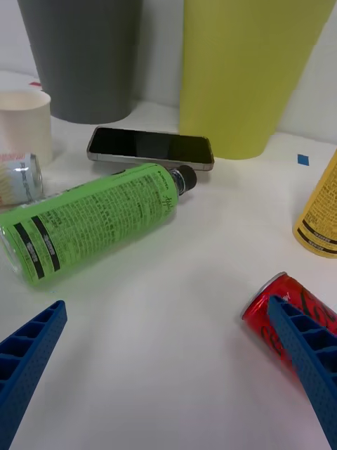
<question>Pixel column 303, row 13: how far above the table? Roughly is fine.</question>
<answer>19 cm</answer>
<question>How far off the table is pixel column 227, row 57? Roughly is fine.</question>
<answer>14 cm</answer>
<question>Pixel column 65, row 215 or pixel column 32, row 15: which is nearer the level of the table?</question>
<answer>pixel column 65, row 215</answer>
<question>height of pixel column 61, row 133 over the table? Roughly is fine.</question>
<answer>0 cm</answer>
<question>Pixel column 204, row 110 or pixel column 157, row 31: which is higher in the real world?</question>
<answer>pixel column 157, row 31</answer>
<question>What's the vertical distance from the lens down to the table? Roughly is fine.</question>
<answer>21 cm</answer>
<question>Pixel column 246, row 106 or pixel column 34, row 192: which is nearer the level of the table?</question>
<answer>pixel column 34, row 192</answer>
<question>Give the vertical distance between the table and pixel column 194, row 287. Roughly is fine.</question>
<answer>0 cm</answer>
